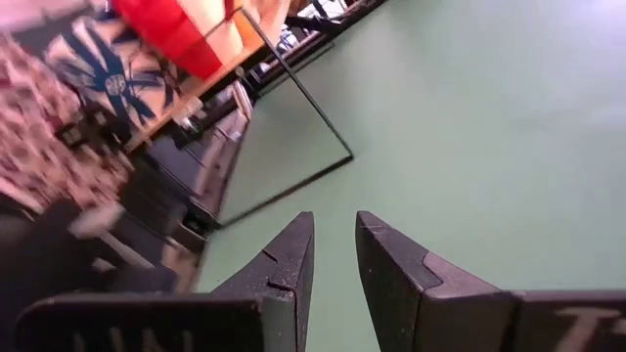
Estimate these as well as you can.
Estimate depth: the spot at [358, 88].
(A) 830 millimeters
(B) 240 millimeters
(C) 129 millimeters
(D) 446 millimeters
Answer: (D)
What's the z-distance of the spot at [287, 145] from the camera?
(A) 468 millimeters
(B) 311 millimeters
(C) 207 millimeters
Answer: (A)
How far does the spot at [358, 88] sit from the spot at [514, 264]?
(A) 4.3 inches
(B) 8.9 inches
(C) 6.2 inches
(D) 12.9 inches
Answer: (D)
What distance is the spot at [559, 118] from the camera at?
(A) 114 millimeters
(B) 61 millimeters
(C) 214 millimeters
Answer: (C)
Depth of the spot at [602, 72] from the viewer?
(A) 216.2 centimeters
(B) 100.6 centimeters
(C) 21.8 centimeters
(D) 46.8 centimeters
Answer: (C)
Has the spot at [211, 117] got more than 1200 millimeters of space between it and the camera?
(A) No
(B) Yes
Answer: (A)
